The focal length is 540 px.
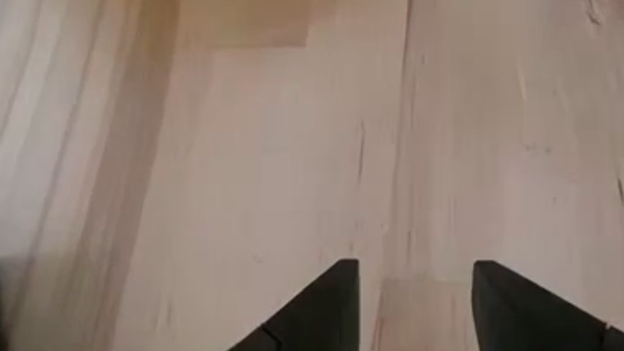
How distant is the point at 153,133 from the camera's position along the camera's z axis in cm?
25.9

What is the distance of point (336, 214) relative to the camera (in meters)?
0.218

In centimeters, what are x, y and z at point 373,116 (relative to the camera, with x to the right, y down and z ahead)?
(2.7, -2.5, 22.9)

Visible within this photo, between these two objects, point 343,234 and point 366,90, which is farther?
point 366,90

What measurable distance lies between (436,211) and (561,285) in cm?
5.4

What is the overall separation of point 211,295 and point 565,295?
137mm

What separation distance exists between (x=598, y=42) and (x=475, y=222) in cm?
9.3

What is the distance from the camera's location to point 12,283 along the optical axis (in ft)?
0.824

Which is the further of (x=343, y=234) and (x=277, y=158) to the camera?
(x=277, y=158)

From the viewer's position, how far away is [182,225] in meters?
0.237

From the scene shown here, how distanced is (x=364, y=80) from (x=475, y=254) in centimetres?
9.0

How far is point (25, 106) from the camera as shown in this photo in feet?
0.942

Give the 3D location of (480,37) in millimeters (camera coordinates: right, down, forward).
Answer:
(73, -60, 228)

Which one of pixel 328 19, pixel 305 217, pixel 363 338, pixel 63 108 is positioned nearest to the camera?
pixel 363 338

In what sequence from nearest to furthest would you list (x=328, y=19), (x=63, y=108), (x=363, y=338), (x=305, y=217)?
(x=363, y=338), (x=305, y=217), (x=328, y=19), (x=63, y=108)

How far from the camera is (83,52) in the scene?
0.289 metres

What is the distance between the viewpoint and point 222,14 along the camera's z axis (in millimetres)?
273

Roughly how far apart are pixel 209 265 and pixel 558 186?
0.471 feet

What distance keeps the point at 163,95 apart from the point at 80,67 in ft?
0.176

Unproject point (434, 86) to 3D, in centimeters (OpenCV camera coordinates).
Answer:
(5.2, -3.8, 22.6)

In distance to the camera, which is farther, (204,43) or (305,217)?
(204,43)

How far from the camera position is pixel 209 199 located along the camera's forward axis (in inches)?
9.37

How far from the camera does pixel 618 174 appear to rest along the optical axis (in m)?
0.191
